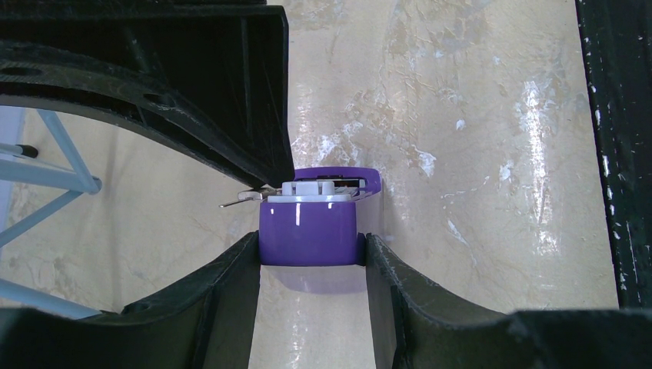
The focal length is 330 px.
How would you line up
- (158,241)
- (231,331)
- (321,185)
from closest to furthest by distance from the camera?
1. (231,331)
2. (321,185)
3. (158,241)

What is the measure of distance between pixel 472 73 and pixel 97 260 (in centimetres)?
47.7

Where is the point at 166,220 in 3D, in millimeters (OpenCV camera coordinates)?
(-193, 38, 384)

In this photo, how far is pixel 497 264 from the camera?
286 millimetres

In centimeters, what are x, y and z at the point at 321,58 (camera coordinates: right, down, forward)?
(-1.0, -14.3, 36.5)

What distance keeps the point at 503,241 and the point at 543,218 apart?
0.127 ft

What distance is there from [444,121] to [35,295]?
0.417 meters

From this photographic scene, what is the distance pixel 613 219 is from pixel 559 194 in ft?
0.139

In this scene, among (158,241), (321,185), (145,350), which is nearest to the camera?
(145,350)

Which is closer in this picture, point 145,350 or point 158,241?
point 145,350

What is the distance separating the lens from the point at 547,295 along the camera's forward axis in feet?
0.891

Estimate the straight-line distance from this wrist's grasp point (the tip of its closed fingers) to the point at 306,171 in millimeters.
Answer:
126

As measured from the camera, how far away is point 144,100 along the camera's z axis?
0.354 feet

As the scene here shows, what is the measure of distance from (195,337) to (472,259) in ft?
0.890

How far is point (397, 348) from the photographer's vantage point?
0.245ft

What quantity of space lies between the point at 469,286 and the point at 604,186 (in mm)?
139

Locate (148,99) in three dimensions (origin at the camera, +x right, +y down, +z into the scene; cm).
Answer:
(-5.9, -2.9, 10.7)

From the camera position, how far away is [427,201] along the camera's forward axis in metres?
0.310

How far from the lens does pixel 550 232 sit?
0.279 m

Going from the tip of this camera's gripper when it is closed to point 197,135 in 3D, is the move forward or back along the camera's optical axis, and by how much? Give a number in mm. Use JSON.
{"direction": "back", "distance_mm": 21}

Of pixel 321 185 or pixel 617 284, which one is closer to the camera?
pixel 321 185

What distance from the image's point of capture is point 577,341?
0.032 meters

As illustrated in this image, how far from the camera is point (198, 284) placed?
8.9cm

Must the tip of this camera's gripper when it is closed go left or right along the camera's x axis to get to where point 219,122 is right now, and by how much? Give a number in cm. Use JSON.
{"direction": "left", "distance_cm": 3.5}

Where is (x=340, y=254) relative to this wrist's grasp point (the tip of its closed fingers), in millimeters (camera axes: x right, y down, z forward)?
(12, 1, -25)

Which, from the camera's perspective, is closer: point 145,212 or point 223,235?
point 223,235

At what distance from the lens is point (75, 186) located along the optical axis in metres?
0.365
